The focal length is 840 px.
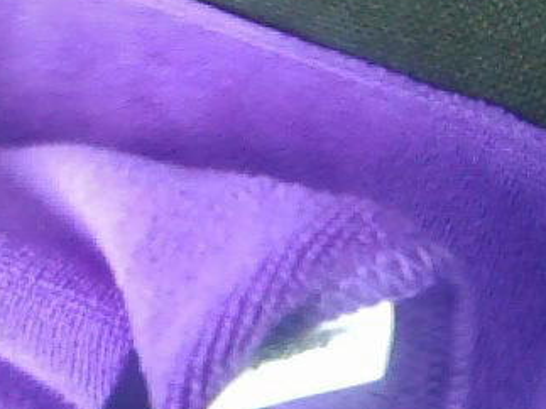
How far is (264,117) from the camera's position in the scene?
173 millimetres

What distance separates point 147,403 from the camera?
0.10 m

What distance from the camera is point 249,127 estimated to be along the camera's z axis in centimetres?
17.4

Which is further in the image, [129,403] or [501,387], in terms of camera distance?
[501,387]

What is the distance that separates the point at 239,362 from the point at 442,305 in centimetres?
6.3

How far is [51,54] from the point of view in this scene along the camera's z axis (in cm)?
19.0

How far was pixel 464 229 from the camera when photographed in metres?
0.16

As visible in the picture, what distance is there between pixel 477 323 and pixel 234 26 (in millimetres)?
76

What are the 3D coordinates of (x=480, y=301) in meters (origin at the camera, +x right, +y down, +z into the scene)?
(0.037, 0.017, 0.159)

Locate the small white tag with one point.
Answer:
(308, 367)

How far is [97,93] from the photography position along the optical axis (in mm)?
185

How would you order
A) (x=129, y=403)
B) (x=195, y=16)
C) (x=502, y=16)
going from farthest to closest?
1. (x=195, y=16)
2. (x=502, y=16)
3. (x=129, y=403)

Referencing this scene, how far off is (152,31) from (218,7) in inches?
0.64

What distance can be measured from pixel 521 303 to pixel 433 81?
0.142 ft

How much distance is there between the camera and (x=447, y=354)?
0.16 metres

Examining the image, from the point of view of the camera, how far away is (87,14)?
0.19m

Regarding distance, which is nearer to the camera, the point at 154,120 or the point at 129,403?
the point at 129,403

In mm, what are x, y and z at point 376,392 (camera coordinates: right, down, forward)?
(19, 34, 159)
